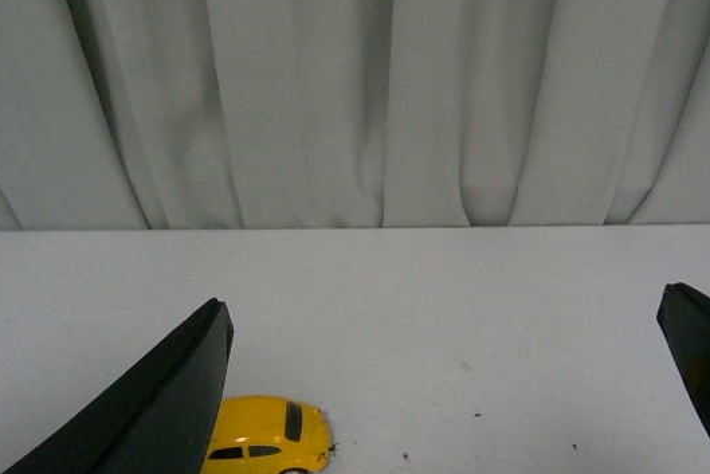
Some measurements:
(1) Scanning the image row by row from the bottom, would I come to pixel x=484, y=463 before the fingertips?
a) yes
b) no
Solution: a) yes
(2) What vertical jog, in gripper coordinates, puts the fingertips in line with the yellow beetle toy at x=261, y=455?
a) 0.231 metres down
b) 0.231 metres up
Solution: a) 0.231 metres down
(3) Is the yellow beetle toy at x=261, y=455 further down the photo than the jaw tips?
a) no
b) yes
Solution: b) yes
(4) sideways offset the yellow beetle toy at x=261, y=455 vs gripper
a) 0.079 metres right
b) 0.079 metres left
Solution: b) 0.079 metres left
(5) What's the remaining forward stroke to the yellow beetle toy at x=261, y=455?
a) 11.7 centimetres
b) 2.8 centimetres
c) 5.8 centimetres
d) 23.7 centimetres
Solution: a) 11.7 centimetres
